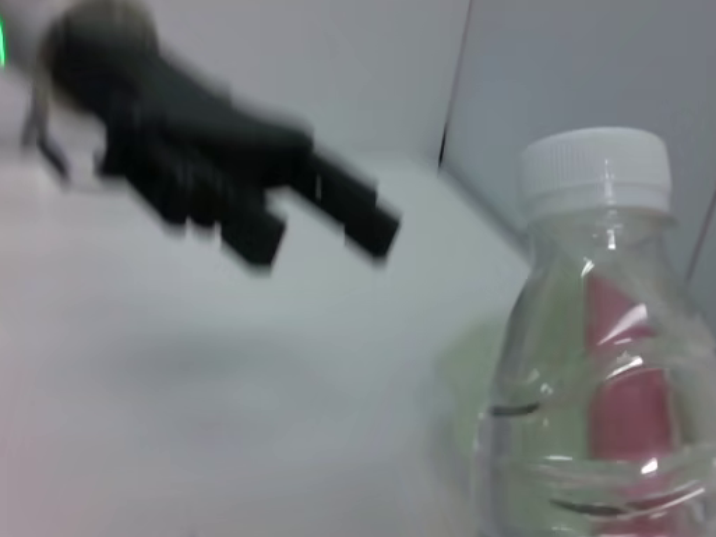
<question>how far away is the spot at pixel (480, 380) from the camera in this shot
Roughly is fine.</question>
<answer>50 centimeters</answer>
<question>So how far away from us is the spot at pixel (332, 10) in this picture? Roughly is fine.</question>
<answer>81 centimeters</answer>
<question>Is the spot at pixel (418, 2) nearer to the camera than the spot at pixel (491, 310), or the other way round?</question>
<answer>the spot at pixel (491, 310)</answer>
